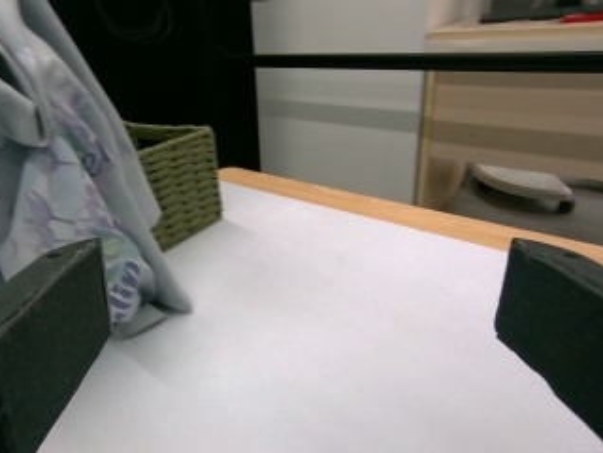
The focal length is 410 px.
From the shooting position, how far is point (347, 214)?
0.516 meters

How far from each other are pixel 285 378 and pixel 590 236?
1.705m

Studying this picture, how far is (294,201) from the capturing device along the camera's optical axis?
55.9 cm

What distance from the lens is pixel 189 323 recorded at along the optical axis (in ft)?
1.143

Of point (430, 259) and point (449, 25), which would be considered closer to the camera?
point (430, 259)

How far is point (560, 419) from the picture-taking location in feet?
0.858

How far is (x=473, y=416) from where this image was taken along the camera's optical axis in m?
0.265

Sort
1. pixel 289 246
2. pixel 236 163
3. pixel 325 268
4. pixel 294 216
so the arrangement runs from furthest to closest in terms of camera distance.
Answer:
1. pixel 236 163
2. pixel 294 216
3. pixel 289 246
4. pixel 325 268

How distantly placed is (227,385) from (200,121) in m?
1.469

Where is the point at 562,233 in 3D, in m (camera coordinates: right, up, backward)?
(0.990, -0.025, -1.647)

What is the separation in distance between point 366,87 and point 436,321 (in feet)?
4.477

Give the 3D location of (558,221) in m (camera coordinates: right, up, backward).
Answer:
(1.023, 0.019, -1.725)

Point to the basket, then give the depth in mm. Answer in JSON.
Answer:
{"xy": [178, 185], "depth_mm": 450}

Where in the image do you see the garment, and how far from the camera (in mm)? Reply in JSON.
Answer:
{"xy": [8, 161], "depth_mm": 239}

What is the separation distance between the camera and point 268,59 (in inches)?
54.69

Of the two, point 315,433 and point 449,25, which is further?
point 449,25

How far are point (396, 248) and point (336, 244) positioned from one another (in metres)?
0.063

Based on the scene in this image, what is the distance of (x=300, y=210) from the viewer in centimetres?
53.2

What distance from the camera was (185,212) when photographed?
46.7cm
